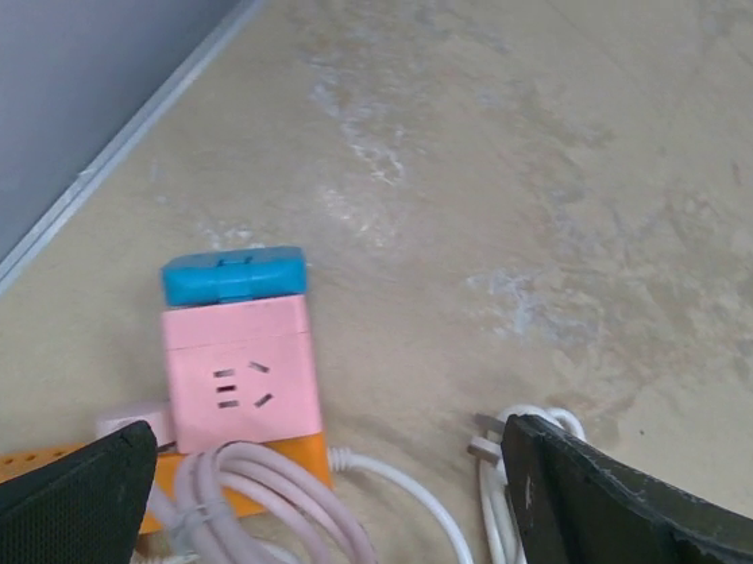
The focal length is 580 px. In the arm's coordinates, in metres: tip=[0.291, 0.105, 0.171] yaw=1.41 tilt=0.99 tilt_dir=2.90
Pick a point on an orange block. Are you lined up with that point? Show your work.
Orange block: pixel (307, 448)
Where the gripper would land, going straight down: (317, 420)
Offset right in the image ≈ -0.004 m
Offset up in the image ≈ -0.012 m
Image right, in the arm's axes = (cos(yaw), sin(yaw)) = (cos(1.41), sin(1.41)) = (0.160, 0.987)
Image up, in the arm's axes = (-sin(yaw), cos(yaw)) = (-0.987, 0.160)
Move = offset right × image right + offset up × image up = -0.004 × (0.160, 0.987) + (-0.012) × (-0.987, 0.160) = (0.011, -0.006) m
Target = tip + move = (0.291, 0.105) + (0.011, -0.006) = (0.302, 0.099) m
Distance to move = √(0.011² + (-0.006)²) = 0.013 m
Lined up (within 0.02 m)? 0.013 < 0.02, so yes
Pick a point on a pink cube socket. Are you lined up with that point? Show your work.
Pink cube socket: pixel (239, 344)
Where the gripper would land, going straight down: (317, 420)
Offset right in the image ≈ -0.032 m
Offset up in the image ≈ 0.030 m
Image right, in the arm's axes = (cos(yaw), sin(yaw)) = (cos(1.41), sin(1.41)) = (0.160, 0.987)
Image up, in the arm's axes = (-sin(yaw), cos(yaw)) = (-0.987, 0.160)
Move = offset right × image right + offset up × image up = -0.032 × (0.160, 0.987) + 0.030 × (-0.987, 0.160) = (-0.035, -0.027) m
Target = tip + move = (0.291, 0.105) + (-0.035, -0.027) = (0.256, 0.078) m
Distance to move = √((-0.035)² + (-0.027)²) = 0.044 m
Lined up (within 0.02 m)? 0.044 ≥ 0.02, so no
